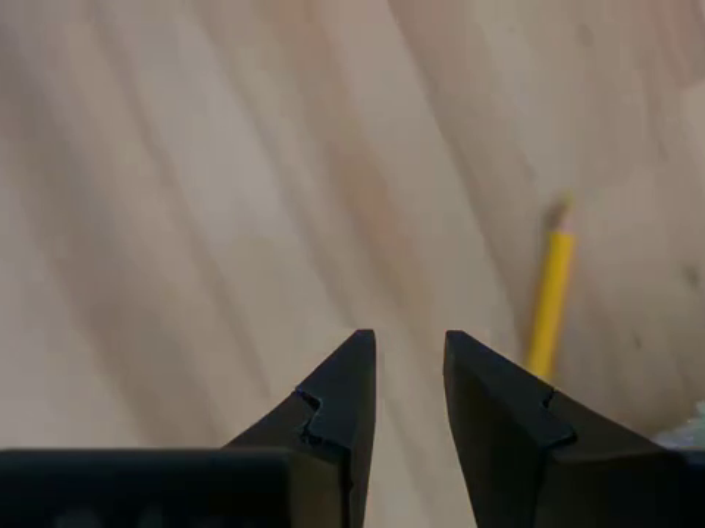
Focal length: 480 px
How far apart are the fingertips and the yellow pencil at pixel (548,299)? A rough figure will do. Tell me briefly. About 8 centimetres straight-line.
